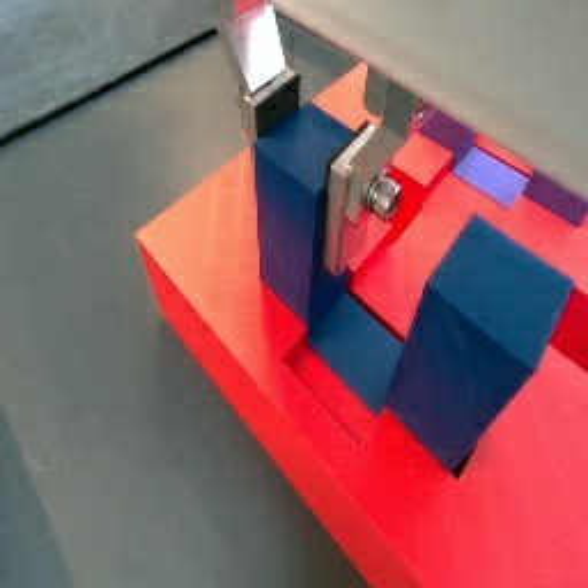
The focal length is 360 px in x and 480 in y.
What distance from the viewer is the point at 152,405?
0.650 ft

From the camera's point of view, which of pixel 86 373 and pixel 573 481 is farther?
pixel 86 373

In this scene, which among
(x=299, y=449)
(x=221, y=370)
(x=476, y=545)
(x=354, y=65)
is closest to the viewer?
(x=476, y=545)

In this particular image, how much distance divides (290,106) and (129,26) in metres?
0.318

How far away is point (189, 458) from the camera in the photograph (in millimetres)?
185

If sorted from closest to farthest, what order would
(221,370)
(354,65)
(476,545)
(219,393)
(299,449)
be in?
(476,545)
(299,449)
(221,370)
(219,393)
(354,65)

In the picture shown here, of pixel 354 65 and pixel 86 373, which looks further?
pixel 354 65

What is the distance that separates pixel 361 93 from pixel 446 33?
206 mm

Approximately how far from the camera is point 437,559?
0.115m

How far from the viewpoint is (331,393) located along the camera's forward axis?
0.156 metres

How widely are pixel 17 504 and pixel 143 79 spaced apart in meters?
0.313

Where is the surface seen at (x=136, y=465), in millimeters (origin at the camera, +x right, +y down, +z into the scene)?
(-77, 66, 182)

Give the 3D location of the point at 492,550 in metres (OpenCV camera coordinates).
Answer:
(0.067, 0.063, 0.116)

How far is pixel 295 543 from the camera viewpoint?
0.544ft

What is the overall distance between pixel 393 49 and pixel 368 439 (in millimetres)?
101

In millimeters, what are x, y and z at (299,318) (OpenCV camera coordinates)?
(5, 8, 161)

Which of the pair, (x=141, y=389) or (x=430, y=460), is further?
(x=141, y=389)

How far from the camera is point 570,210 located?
0.618 feet

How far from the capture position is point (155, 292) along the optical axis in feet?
0.697

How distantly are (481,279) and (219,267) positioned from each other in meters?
0.115

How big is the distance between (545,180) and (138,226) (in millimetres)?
261

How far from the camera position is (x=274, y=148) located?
133 millimetres

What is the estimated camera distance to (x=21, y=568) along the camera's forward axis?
161 mm
